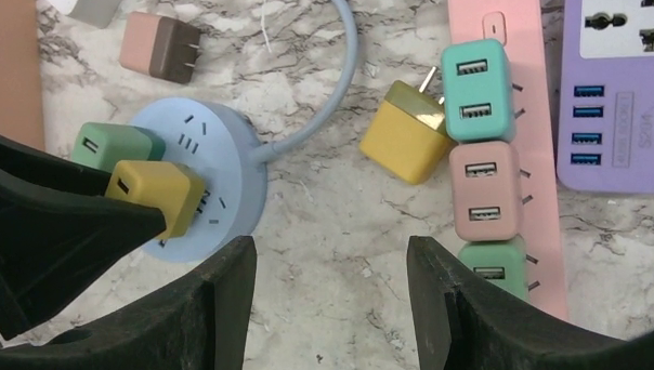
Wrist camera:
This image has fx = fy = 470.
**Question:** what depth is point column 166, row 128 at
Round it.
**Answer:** I'd say 12 in.

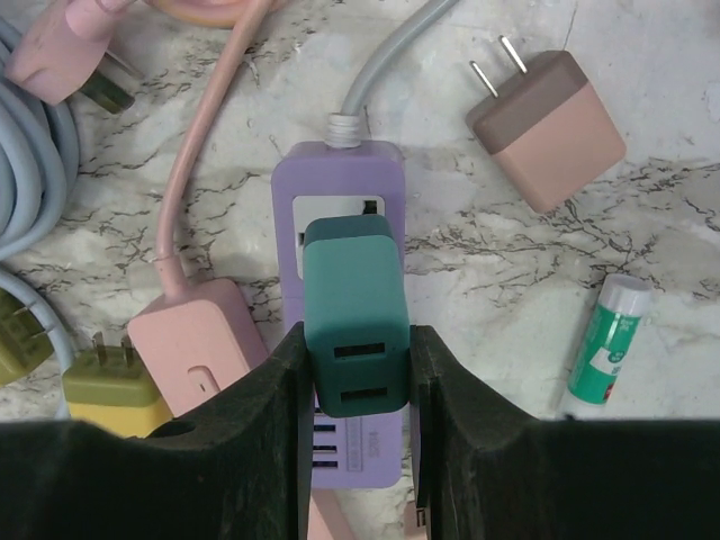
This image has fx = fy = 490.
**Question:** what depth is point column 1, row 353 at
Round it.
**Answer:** I'd say 9 in.

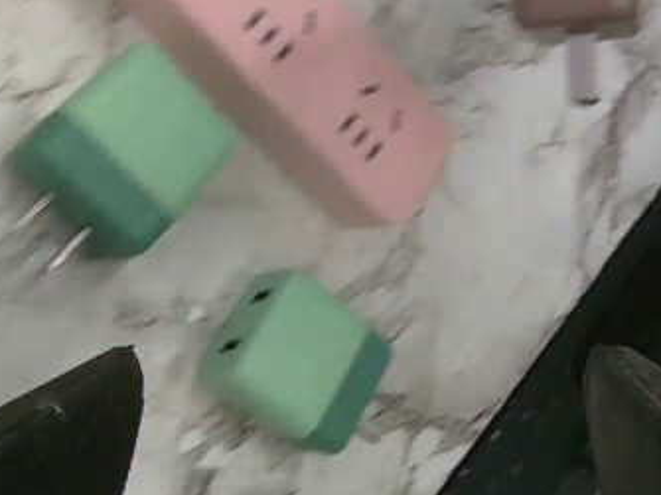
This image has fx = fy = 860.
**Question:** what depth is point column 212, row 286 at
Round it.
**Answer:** I'd say 11 in.

